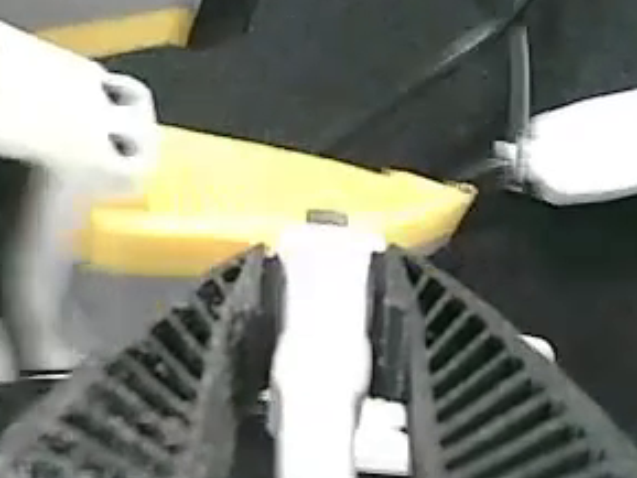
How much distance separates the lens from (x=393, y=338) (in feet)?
0.40

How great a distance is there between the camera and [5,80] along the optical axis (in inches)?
5.26

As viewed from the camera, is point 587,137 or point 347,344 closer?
point 347,344

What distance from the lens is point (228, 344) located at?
0.375 ft

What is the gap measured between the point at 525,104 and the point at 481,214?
31mm

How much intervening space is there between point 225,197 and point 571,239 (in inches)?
4.88

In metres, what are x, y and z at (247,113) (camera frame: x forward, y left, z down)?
(0.258, 0.018, -0.032)

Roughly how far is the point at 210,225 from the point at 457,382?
4.5 cm

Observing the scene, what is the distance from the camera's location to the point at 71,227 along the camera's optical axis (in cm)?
13.8

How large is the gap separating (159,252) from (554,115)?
0.12 metres

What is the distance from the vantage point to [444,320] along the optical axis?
0.12m

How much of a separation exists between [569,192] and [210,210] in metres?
0.12

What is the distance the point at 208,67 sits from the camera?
0.26 m

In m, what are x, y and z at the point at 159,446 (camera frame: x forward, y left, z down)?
(0.097, 0.015, 0.019)

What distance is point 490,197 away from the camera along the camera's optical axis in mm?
245

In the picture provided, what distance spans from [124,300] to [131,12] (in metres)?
0.07

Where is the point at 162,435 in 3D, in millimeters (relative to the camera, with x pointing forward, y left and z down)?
(100, 15, 19)

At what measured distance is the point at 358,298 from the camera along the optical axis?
126 millimetres

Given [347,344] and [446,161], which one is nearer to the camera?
[347,344]

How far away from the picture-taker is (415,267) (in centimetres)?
12.8
